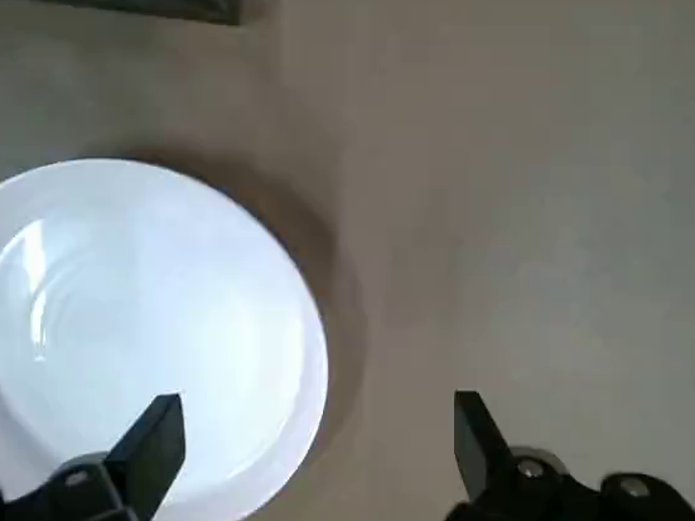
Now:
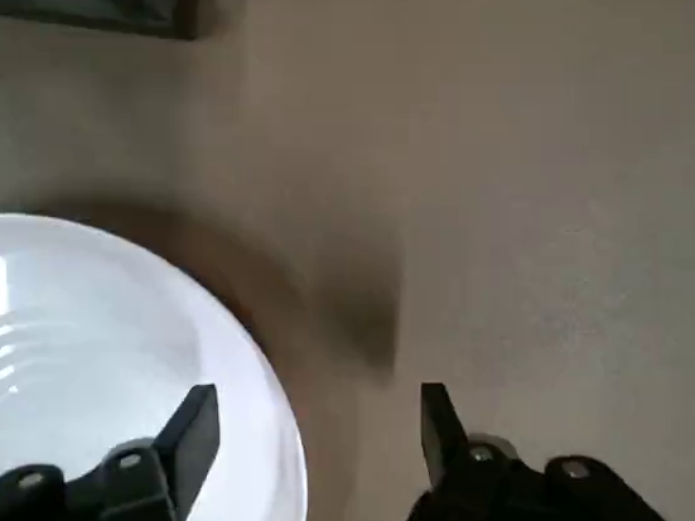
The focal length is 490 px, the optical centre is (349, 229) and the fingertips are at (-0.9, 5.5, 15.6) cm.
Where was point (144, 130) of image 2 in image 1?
[199, 96]
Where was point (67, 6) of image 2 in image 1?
[148, 1]
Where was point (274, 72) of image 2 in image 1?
[301, 51]
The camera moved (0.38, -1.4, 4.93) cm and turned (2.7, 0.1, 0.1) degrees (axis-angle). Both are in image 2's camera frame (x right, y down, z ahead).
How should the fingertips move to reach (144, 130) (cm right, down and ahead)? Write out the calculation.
Same point in image 1: (199, 96)
Lens distortion: small
With the camera's turn undone = (199, 96) rotated by (-2.7, -0.1, -0.1) degrees = (200, 121)
Parallax in x = 200 - 144 = 56 px
Pixels from centre = 200 - 349 = -149 px
Depth = (focal length * move right - pixels from centre * move ahead) / parallax = (490 * 0.38 - (-149) * 4.93) / 56 = (186.2 - (-734.57)) / 56 = 920.77 / 56 = 16.4 cm
Right of the camera = (x - centre x) * depth / focal length = (144 - 349) * 16.4 / 490 = -6.9 cm
Down from the camera = (y - centre y) * depth / focal length = (130 - 229) * 16.4 / 490 = -3.3 cm
From the fingertips = (right, down, depth) - fingertips = (-6.9, -3.3, 16.4) - (-0.9, 5.5, 15.6) = (-6.0, -8.8, 0.8) cm
Is that point where the fingertips would close? no
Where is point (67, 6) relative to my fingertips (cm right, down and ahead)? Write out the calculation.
Same point in image 1: (148, 1)
Lens distortion: small
With the camera's turn undone = (148, 1) rotated by (-2.7, -0.1, -0.1) degrees = (151, 29)
Parallax in x = 151 - 67 = 84 px
Pixels from centre = 151 - 349 = -198 px
Depth = (focal length * move right - pixels from centre * move ahead) / parallax = (490 * 0.38 - (-198) * 4.93) / 84 = (186.2 - (-976.14)) / 84 = 1162.34 / 84 = 13.8 cm
Right of the camera = (x - centre x) * depth / focal length = (67 - 349) * 13.8 / 490 = -7.9 cm
Down from the camera = (y - centre y) * depth / focal length = (6 - 229) * 13.8 / 490 = -6.3 cm
From the fingertips = (right, down, depth) - fingertips = (-7.9, -6.3, 13.8) - (-0.9, 5.5, 15.6) = (-7.0, -11.8, -1.8) cm
Is that point where the fingertips would close? no
